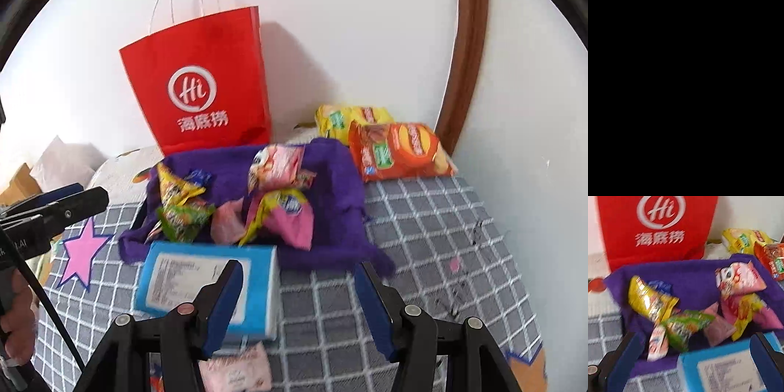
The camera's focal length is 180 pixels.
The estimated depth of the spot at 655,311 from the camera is 0.269m.
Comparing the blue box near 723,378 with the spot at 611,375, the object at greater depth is the blue box near 723,378.
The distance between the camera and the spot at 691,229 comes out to 0.333m.
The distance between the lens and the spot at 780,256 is 0.414m.
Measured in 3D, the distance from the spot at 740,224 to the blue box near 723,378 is 0.492m.
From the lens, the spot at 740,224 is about 0.528m away.
